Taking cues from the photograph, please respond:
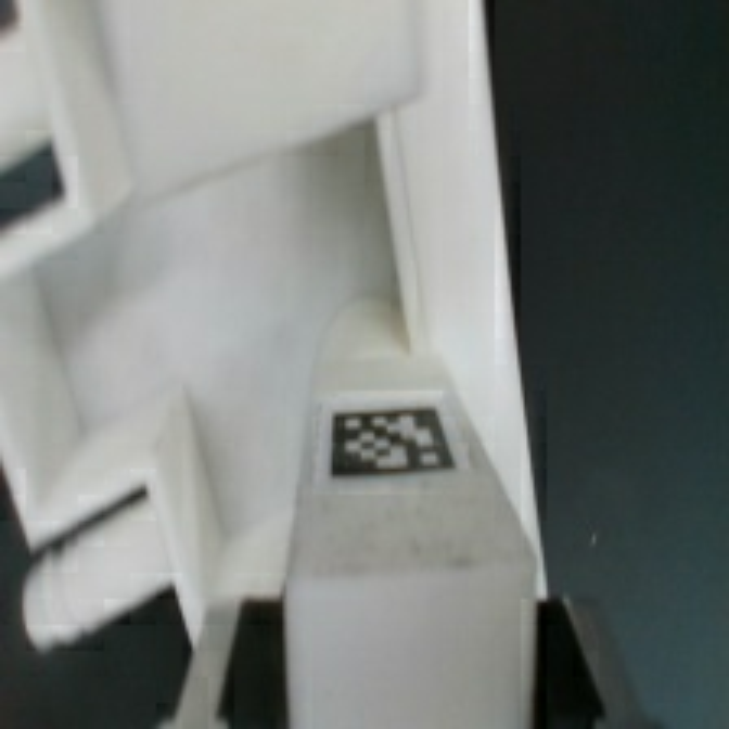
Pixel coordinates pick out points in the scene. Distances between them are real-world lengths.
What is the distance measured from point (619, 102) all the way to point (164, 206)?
4.95 inches

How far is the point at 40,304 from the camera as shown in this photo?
0.141 metres

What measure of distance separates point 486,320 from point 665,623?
10.8cm

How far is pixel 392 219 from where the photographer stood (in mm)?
118

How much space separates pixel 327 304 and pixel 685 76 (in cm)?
10.5

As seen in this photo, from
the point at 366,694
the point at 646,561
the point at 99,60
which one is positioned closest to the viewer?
the point at 366,694

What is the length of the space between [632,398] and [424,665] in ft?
0.413

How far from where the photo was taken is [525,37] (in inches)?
5.42

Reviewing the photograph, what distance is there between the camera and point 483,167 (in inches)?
4.51

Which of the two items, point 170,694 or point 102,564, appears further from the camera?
point 170,694

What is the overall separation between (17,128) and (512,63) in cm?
12.2

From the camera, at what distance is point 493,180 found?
0.115 meters

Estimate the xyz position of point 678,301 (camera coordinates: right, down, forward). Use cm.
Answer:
(9.3, -1.0, 15.5)

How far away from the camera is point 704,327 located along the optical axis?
0.514 ft

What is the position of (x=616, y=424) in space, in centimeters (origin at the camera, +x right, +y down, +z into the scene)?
(7.7, 1.2, 16.2)

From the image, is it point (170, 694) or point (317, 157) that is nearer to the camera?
point (317, 157)

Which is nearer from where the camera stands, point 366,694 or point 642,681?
point 366,694

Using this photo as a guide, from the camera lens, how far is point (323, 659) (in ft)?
0.195

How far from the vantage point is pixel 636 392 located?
0.160m

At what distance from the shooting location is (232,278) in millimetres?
145

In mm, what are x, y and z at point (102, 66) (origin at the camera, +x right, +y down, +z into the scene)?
(-67, -41, 129)

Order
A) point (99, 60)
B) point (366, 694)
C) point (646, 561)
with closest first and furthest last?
point (366, 694), point (99, 60), point (646, 561)
